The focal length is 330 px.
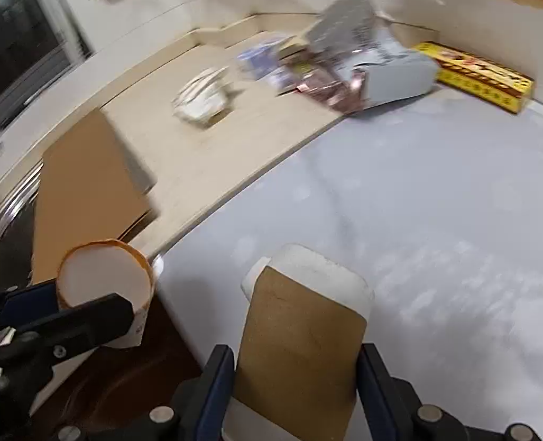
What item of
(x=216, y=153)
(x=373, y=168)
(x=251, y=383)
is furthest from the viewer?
(x=216, y=153)

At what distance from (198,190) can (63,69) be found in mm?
644

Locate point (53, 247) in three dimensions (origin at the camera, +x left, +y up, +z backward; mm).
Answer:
(250, -22, -310)

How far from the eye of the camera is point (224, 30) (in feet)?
1.817

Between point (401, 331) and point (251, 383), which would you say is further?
point (401, 331)

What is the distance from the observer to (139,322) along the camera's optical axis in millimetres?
145

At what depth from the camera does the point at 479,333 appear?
14.1 centimetres

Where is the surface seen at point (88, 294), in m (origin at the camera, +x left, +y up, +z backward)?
(0.089, -0.032, -0.135)

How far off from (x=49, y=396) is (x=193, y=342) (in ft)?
0.696

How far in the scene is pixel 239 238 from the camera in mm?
238

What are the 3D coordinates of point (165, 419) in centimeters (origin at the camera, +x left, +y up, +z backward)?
(2.9, -5.0, -6.9)

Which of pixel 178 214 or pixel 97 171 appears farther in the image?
pixel 97 171

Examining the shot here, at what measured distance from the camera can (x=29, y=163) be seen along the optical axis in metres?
0.566

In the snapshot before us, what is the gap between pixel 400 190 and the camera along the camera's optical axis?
0.222 m

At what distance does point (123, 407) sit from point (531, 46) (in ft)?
2.080

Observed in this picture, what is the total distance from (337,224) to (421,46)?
0.265 metres

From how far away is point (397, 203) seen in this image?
0.703 ft

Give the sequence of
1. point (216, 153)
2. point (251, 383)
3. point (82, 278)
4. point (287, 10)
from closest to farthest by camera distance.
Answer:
1. point (251, 383)
2. point (82, 278)
3. point (216, 153)
4. point (287, 10)

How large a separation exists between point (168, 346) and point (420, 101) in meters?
0.381

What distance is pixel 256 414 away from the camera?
9.8 centimetres

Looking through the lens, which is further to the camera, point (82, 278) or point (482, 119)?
point (482, 119)

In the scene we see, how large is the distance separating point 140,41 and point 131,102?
0.605 ft

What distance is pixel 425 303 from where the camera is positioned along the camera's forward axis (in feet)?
0.536
